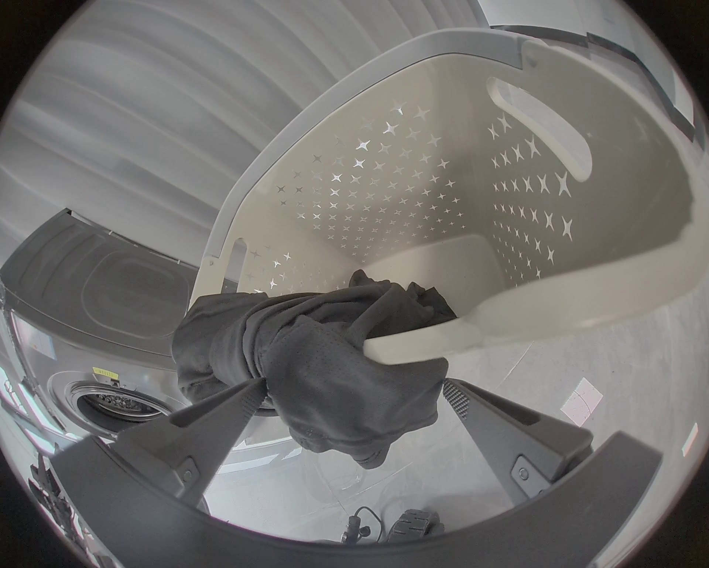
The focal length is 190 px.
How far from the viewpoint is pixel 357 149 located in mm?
220

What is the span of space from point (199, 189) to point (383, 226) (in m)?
0.560

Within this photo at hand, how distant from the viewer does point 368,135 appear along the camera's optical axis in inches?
7.89

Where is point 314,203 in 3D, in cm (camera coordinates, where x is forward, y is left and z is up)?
(30.6, 6.9, 13.5)

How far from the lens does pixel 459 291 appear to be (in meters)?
0.353

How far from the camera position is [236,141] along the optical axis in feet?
1.453

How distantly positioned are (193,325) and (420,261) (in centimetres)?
41.5

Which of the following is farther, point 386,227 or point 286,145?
point 386,227

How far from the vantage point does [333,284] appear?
0.429 m

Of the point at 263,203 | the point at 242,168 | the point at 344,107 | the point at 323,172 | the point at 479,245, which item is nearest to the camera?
the point at 344,107

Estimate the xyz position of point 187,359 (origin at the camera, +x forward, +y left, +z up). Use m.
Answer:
(0.121, 0.140, -0.063)

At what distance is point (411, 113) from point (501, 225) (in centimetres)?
19.5

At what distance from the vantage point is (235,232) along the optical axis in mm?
271

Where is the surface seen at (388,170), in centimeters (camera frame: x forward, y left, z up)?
(24.9, -4.8, 16.2)

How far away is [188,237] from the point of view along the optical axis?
50.9 cm

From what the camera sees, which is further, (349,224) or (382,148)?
(349,224)

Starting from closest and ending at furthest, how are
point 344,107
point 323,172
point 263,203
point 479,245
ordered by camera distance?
point 344,107
point 323,172
point 263,203
point 479,245

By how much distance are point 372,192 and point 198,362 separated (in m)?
0.308

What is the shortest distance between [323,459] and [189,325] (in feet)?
1.617

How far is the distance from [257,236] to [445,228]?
35.6cm

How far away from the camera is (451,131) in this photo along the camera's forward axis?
0.177 metres

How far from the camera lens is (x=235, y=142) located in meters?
0.444

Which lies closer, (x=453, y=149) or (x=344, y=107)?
(x=344, y=107)
